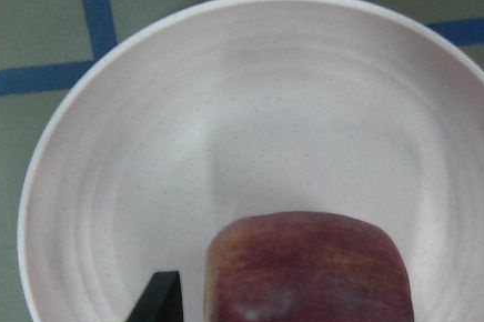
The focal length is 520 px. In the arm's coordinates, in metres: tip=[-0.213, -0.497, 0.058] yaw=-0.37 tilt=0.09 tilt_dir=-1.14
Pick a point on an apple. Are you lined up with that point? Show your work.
Apple: pixel (310, 319)
Spot straight below the gripper: (337, 282)
Gap right in the picture ≈ -0.009 m
Gap up in the picture ≈ -0.002 m
Picture right, in the arm's axes = (cos(yaw), sin(yaw)) = (cos(-0.37), sin(-0.37)) = (0.932, -0.362)
Picture up, in the arm's axes = (-sin(yaw), cos(yaw)) = (0.362, 0.932)
Move = gap right × picture right + gap up × picture up = -0.009 × (0.932, -0.362) + (-0.002) × (0.362, 0.932) = (-0.009, 0.001) m
Goal = tip + move = (-0.213, -0.497) + (-0.009, 0.001) = (-0.222, -0.496) m
Distance to move = √((-0.009)² + 0.001²) = 0.009 m
Lined up (within 0.02 m)? 0.009 < 0.02, so yes
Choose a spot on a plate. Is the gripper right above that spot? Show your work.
Plate: pixel (270, 114)
Spot straight below the gripper: (337, 282)
Gap right in the picture ≈ -0.019 m
Gap up in the picture ≈ 0.043 m
Picture right, in the arm's axes = (cos(yaw), sin(yaw)) = (cos(-0.37), sin(-0.37)) = (0.932, -0.362)
Picture up, in the arm's axes = (-sin(yaw), cos(yaw)) = (0.362, 0.932)
Move = gap right × picture right + gap up × picture up = -0.019 × (0.932, -0.362) + 0.043 × (0.362, 0.932) = (-0.002, 0.047) m
Goal = tip + move = (-0.213, -0.497) + (-0.002, 0.047) = (-0.215, -0.450) m
Distance to move = √((-0.002)² + 0.047²) = 0.047 m
Lined up (within 0.02 m)? 0.047 ≥ 0.02, so no
